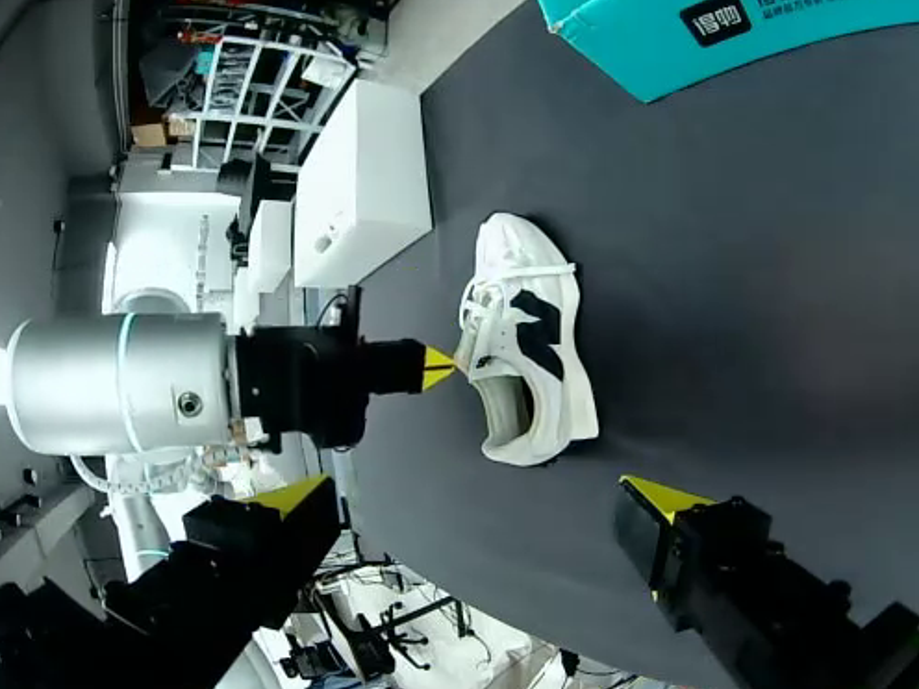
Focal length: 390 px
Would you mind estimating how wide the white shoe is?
0.126 meters
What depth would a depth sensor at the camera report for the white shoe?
0.393 meters
